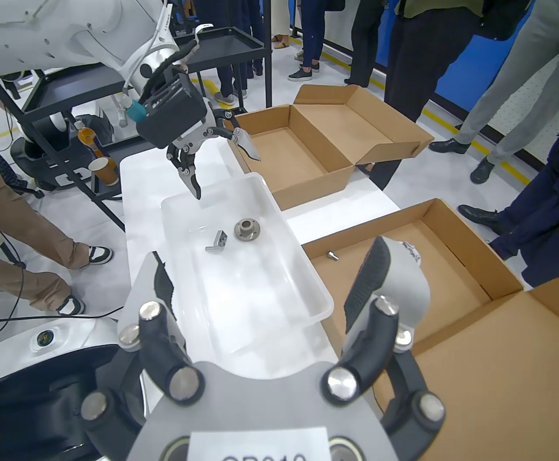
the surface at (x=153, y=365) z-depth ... 6cm
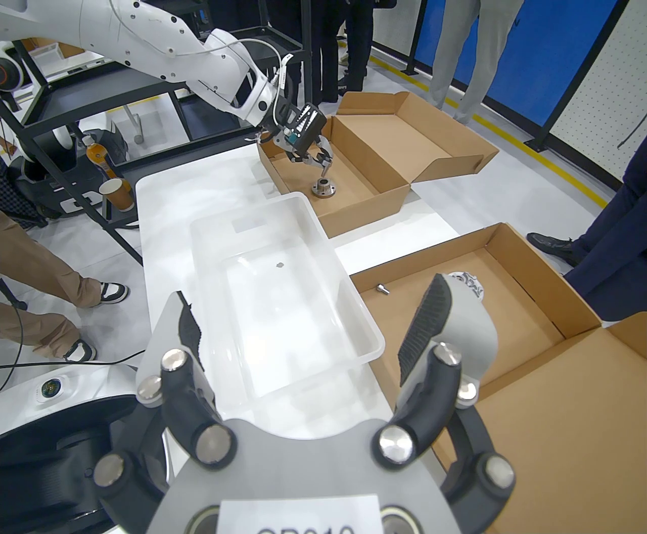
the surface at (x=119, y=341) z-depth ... 99cm
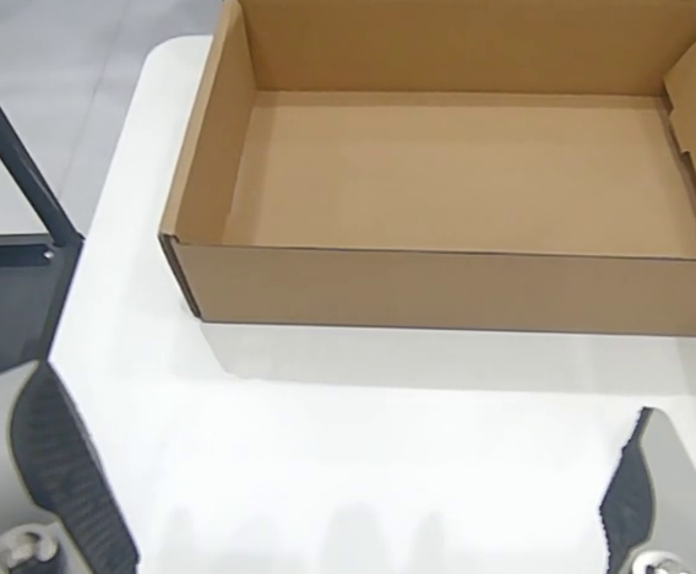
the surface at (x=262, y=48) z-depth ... 41cm
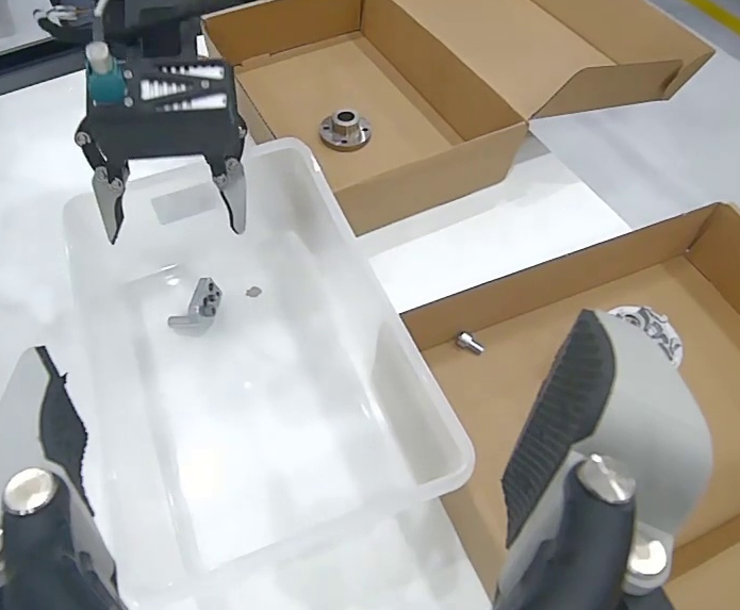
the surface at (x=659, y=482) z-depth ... 8cm
